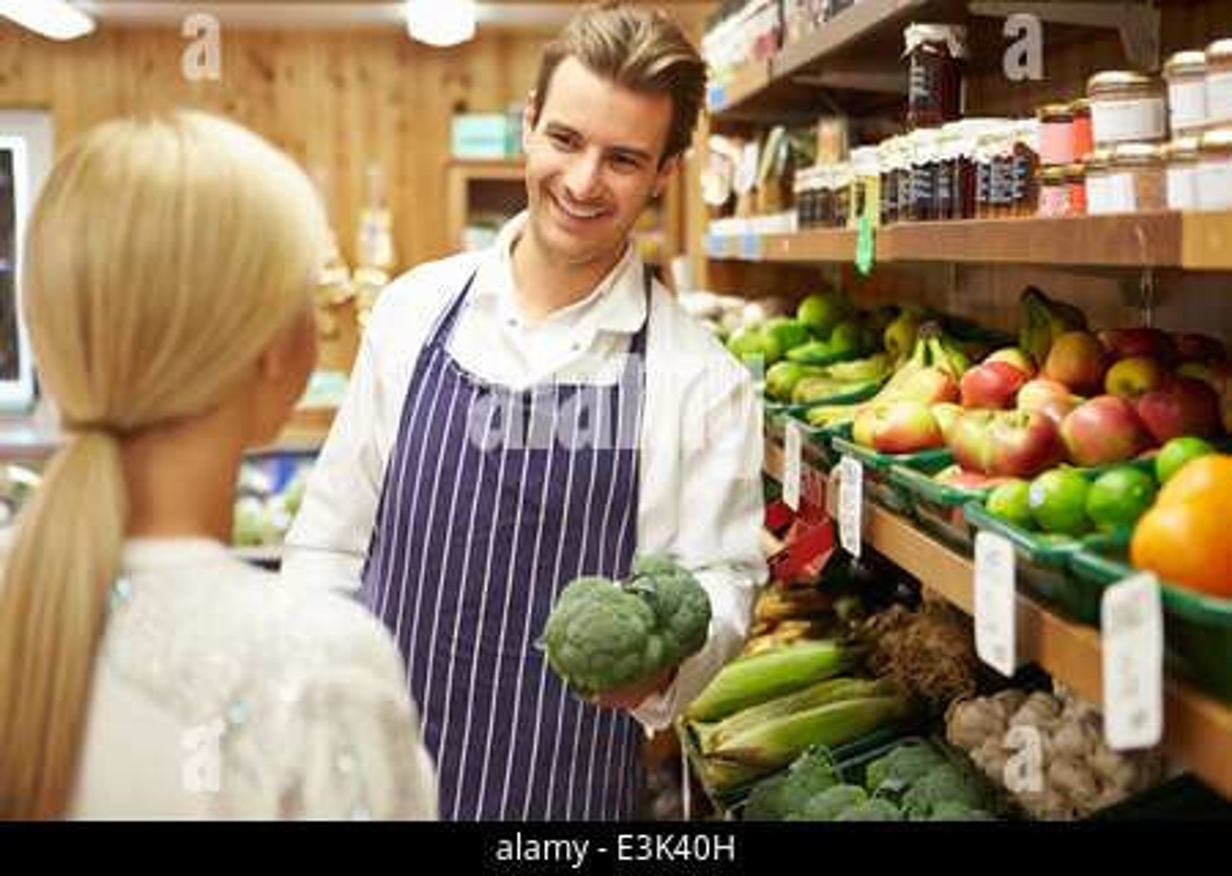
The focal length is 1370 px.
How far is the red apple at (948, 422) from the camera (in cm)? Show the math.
Opposite edges: (946, 402), (946, 444)
Physical span ≈ 6.4 cm
Apparent span = 444 - 402 = 42 px
Depth = focal length × physical span / apparent span = 1370 × 6.4 / 42 = 208.8 cm
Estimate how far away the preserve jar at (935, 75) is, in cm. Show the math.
Opposite edges: (934, 23), (940, 125)
Physical span ≈ 17.3 cm
Apparent span = √((940 - 934)² + (125 - 23)²) = 102 px
Depth = focal length × physical span / apparent span = 1370 × 17.3 / 102 = 232.4 cm
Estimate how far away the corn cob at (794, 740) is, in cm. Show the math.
Opposite edges: (713, 770), (902, 700)
Physical span ≈ 37.9 cm
Apparent span = √((902 - 713)² + (770 - 700)²) = 202 px
Depth = focal length × physical span / apparent span = 1370 × 37.9 / 202 = 257.0 cm
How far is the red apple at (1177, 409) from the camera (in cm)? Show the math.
Opposite edges: (1136, 409), (1218, 409)
Physical span ≈ 9.9 cm
Apparent span = 1218 - 1136 = 82 px
Depth = focal length × physical span / apparent span = 1370 × 9.9 / 82 = 165.4 cm
